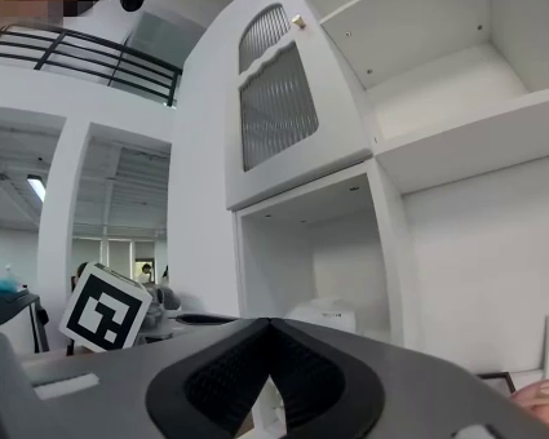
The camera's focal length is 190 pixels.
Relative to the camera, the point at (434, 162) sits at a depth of 23.7 centimetres.
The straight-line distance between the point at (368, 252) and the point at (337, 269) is 9.6 centimetres.
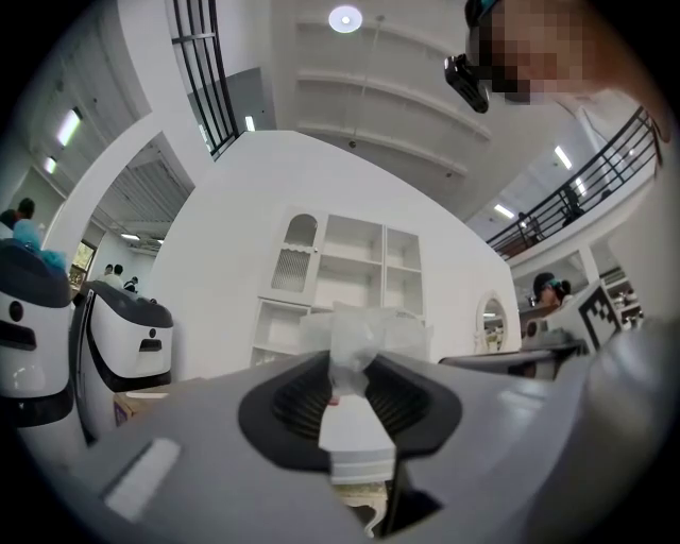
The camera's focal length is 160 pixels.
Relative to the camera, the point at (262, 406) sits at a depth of 4.6 centimetres.
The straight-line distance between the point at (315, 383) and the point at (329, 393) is 2.8 centimetres.
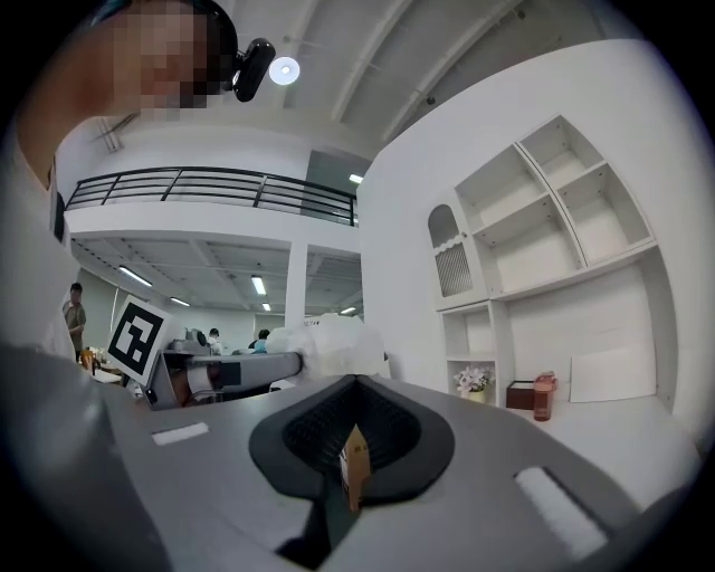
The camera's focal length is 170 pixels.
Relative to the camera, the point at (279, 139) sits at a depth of 245.7 centimetres.
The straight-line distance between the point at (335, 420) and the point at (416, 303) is 134.7 centimetres.
